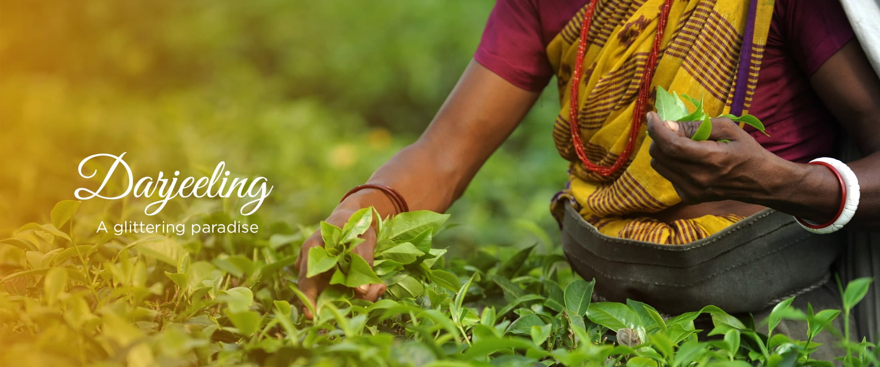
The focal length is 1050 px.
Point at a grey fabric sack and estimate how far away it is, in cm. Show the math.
Pixel: (704, 263)
Edges: (572, 266), (836, 258)
Apparent size = sqrt((836 - 572)^2 + (266 - 258)^2) = 264 px
Physical size ≈ 29.6 cm
Distance from the camera = focal length * physical size / apparent size = 1050 * 29.6 / 264 = 117.7 cm
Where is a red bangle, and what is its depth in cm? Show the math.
Pixel: (386, 191)
Edges: (349, 190), (408, 206)
Apparent size = sqrt((408 - 349)^2 + (206 - 190)^2) = 61 px
Physical size ≈ 7.3 cm
Distance from the camera = focal length * physical size / apparent size = 1050 * 7.3 / 61 = 125.7 cm
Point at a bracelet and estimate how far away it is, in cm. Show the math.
Pixel: (845, 193)
Edges: (829, 232), (845, 164)
Apparent size = sqrt((845 - 829)^2 + (232 - 164)^2) = 70 px
Physical size ≈ 7.1 cm
Distance from the camera = focal length * physical size / apparent size = 1050 * 7.1 / 70 = 106.5 cm
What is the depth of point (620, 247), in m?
1.194
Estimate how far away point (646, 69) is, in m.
1.170
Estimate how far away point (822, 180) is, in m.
1.047
